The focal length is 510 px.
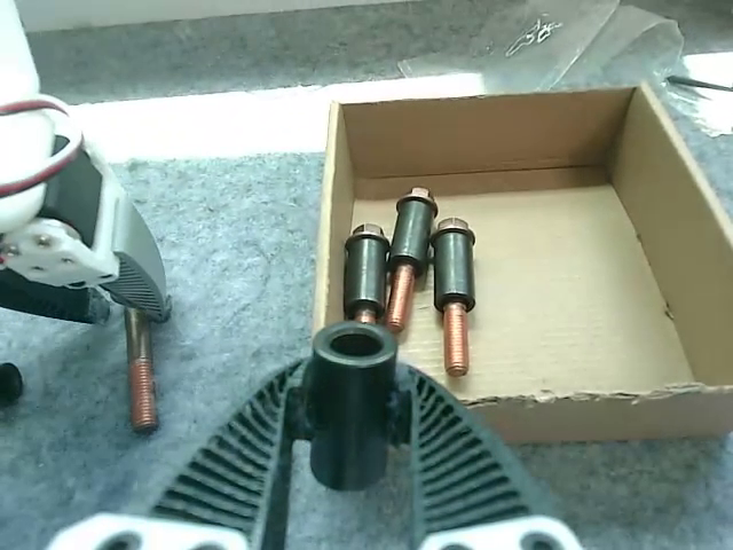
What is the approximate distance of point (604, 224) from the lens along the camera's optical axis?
0.261 m

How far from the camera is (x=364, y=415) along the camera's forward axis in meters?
0.110

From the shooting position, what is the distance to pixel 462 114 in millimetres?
256

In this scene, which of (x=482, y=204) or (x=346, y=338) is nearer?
(x=346, y=338)

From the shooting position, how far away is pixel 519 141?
0.271 meters

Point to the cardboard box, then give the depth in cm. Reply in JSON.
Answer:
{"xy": [493, 131], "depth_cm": 26.5}

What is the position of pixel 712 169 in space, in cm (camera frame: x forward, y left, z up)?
(28.3, -18.2, 5.8)

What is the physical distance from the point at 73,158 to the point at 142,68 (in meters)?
0.252

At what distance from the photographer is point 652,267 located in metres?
0.242

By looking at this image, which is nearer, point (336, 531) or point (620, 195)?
point (336, 531)

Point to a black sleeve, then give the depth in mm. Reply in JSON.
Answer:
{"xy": [352, 406], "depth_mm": 109}

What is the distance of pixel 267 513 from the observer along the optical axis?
80 mm

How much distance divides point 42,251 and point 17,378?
0.317 ft

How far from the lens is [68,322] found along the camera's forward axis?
0.794ft

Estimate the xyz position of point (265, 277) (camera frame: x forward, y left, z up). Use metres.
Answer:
(0.252, 0.056, -0.001)

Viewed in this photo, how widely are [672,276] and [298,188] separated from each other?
0.627ft

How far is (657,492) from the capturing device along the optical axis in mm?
186

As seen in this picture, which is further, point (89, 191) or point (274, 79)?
point (274, 79)

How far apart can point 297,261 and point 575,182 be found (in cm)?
15.4
